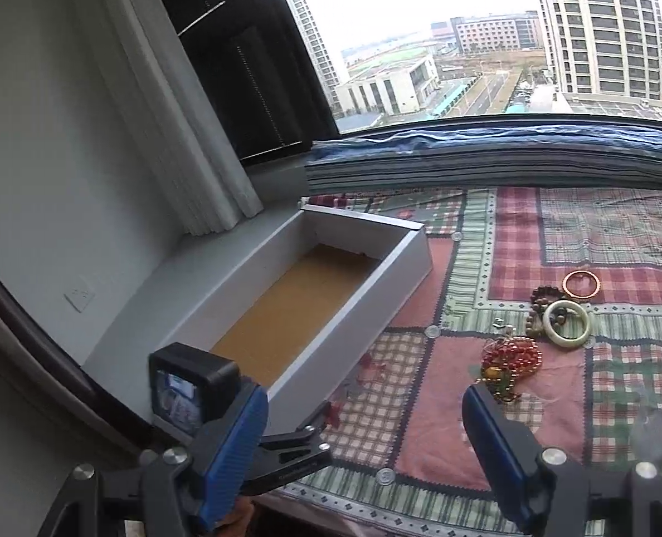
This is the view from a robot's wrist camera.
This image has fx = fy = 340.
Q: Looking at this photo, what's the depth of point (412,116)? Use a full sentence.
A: The camera sees point (412,116) at a depth of 92 centimeters.
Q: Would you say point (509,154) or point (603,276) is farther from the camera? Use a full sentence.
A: Of point (509,154) and point (603,276), the one sitting further away is point (509,154).
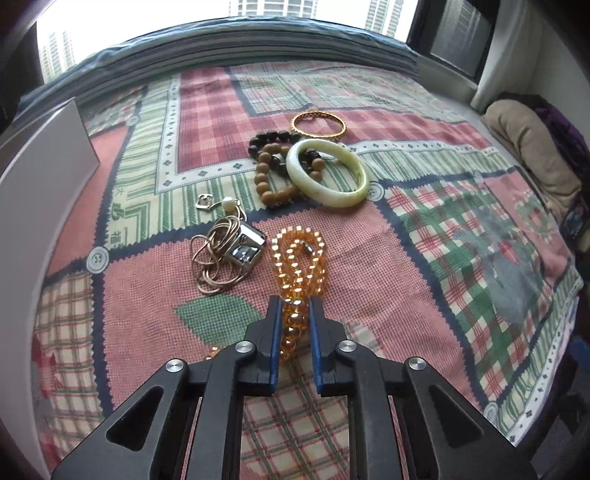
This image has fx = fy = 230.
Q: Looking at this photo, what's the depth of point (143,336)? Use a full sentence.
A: The camera sees point (143,336) at a depth of 11 centimeters.
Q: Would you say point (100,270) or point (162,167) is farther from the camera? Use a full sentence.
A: Of point (100,270) and point (162,167), the one sitting further away is point (162,167).
